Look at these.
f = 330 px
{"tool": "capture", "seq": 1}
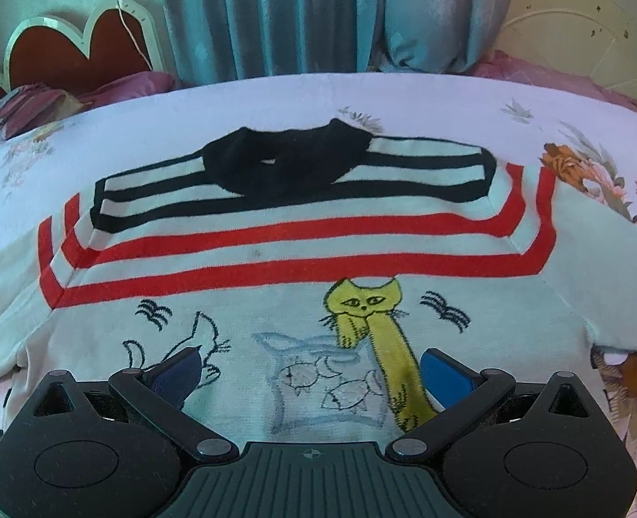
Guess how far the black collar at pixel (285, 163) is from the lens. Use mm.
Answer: 272mm
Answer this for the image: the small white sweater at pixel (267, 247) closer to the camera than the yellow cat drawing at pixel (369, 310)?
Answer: nope
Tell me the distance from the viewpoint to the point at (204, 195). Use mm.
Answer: 254mm
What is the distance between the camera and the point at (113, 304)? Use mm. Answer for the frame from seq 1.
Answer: 189mm
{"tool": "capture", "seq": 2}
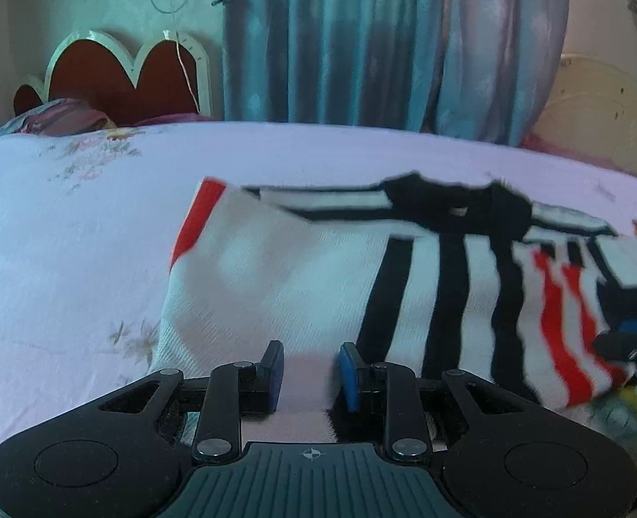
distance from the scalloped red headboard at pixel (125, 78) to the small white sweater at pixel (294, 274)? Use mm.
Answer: 1548mm
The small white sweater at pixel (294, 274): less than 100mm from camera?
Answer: nope
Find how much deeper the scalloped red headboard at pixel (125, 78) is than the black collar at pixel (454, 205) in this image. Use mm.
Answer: 912mm
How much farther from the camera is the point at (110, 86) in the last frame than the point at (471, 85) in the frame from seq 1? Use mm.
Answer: 790mm
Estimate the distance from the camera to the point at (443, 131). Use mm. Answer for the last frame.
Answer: 1226mm
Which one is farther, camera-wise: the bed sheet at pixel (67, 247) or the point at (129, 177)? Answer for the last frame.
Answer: the point at (129, 177)
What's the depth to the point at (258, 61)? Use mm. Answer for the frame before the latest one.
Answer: 1191mm
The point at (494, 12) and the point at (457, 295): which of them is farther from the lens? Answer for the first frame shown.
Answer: the point at (494, 12)
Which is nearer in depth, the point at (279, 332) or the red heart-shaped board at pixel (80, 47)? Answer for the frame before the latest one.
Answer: the point at (279, 332)
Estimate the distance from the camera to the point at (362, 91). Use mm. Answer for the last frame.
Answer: 1202mm
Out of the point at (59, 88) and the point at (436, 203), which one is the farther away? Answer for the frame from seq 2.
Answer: the point at (59, 88)
